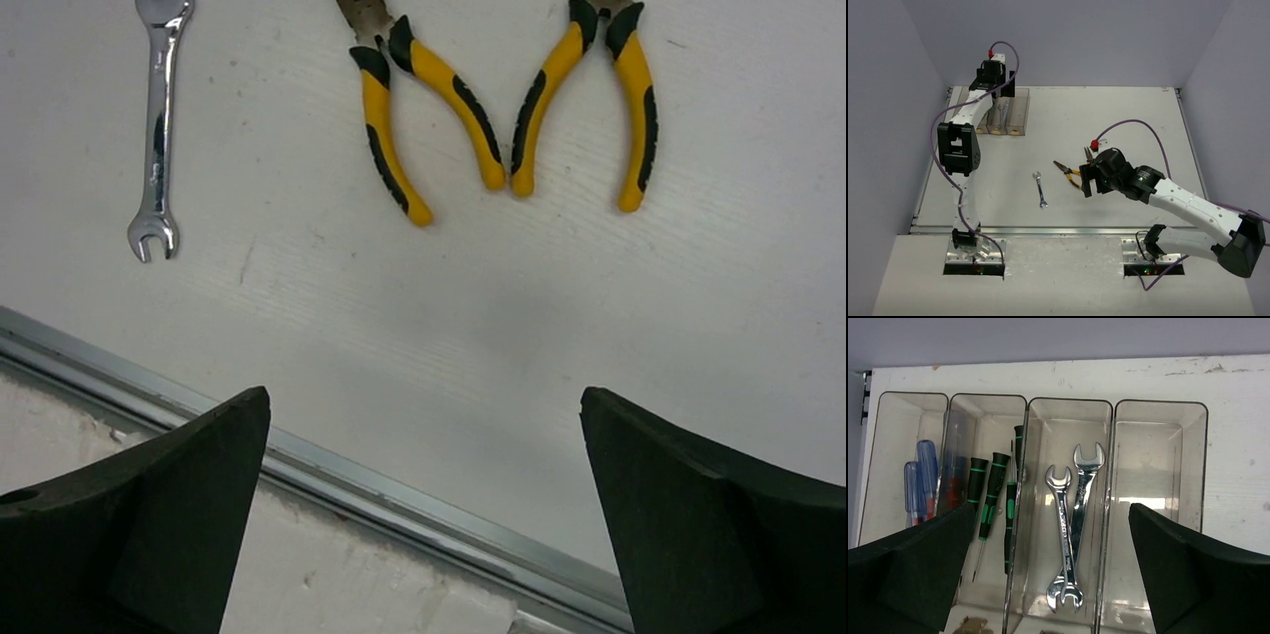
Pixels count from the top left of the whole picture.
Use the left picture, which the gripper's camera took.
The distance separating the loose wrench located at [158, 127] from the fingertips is 9.6 in.
